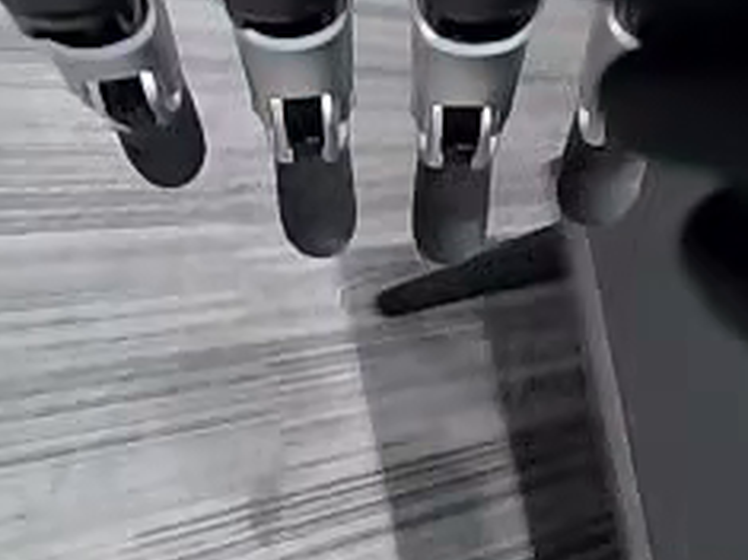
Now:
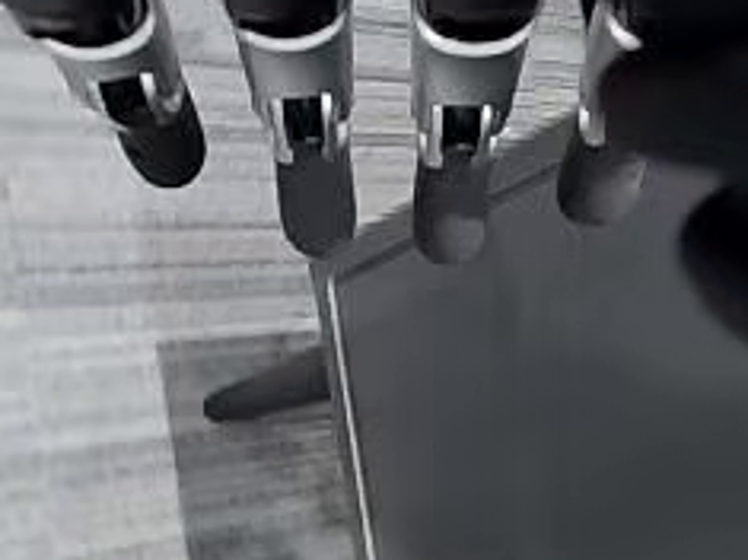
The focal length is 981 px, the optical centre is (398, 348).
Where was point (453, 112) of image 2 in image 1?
on the gripper
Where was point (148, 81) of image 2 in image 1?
on the gripper
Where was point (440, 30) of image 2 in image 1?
on the gripper
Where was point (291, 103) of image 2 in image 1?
on the gripper
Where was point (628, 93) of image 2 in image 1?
on the gripper
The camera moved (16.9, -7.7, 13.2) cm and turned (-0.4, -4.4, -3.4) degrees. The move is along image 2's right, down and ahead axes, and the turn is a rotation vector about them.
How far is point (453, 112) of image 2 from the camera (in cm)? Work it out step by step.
In image 1: it moves with the camera, so can't triangulate
Estimated depth ≈ 14.9 cm
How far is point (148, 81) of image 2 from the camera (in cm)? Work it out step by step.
In image 1: it moves with the camera, so can't triangulate
Estimated depth ≈ 13.6 cm
